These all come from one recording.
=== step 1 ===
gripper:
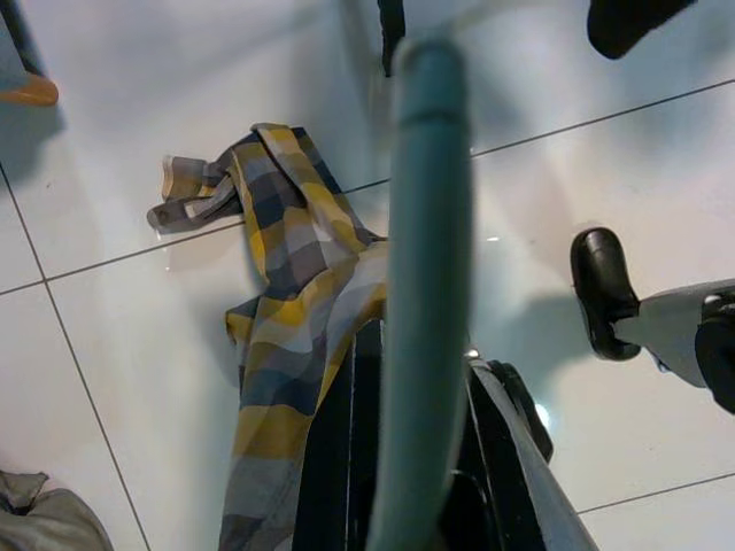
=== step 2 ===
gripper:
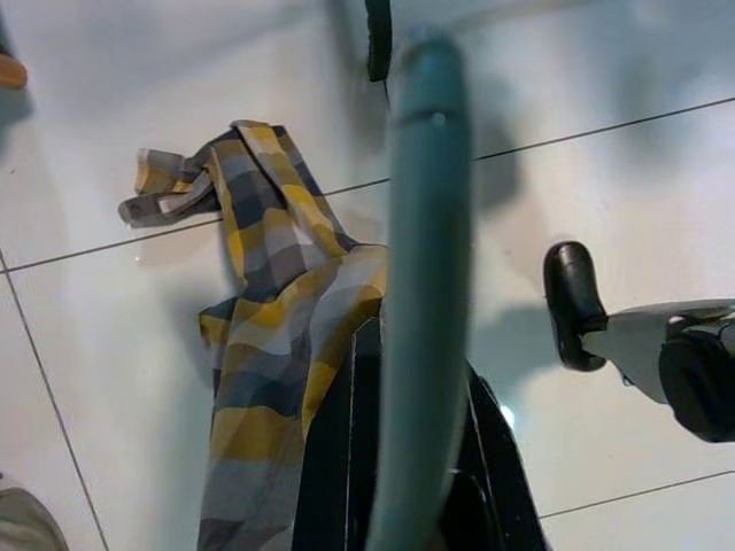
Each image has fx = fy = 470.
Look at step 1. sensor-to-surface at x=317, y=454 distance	73mm.
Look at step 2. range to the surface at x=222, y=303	651mm.
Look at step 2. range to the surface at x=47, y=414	664mm.
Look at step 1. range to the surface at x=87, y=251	657mm.
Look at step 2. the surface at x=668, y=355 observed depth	380mm.
